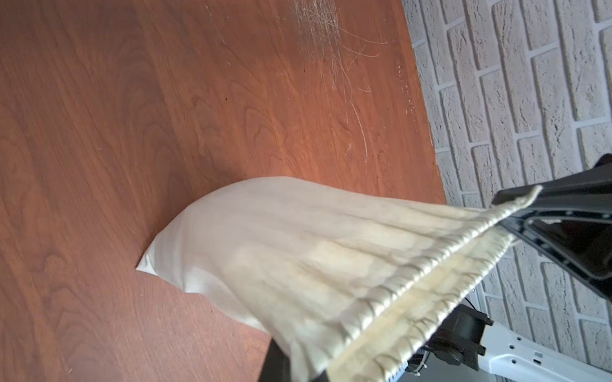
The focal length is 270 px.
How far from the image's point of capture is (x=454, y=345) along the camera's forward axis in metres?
0.46

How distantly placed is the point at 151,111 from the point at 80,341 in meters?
0.25

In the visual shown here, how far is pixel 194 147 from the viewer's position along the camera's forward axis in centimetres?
35.4

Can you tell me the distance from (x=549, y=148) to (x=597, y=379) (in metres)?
0.37

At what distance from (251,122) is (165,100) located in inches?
4.66

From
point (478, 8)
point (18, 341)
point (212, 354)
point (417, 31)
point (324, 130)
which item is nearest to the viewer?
point (18, 341)

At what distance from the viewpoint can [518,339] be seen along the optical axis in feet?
1.47

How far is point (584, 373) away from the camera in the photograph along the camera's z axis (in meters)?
0.39

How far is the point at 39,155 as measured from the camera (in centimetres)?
26.6

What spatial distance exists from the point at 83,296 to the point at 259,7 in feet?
1.42

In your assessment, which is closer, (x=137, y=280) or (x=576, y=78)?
(x=137, y=280)

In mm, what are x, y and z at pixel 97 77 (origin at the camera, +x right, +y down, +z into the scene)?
(-237, -121, 296)

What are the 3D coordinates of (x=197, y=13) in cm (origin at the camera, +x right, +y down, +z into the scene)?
(-15.1, -23.0, 36.3)

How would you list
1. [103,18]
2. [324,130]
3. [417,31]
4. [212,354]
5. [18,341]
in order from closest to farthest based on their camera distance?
[18,341]
[103,18]
[212,354]
[324,130]
[417,31]

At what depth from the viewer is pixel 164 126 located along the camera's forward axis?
335 mm

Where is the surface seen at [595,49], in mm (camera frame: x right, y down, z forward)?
(490, -227, 481)

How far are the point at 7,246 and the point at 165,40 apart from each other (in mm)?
268

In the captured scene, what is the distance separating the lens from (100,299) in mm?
292

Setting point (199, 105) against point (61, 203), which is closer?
point (61, 203)

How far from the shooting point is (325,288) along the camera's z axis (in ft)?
0.34

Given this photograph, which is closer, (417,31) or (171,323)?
(171,323)

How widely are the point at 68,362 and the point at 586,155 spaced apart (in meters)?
0.83

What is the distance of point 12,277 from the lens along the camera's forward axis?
253 mm
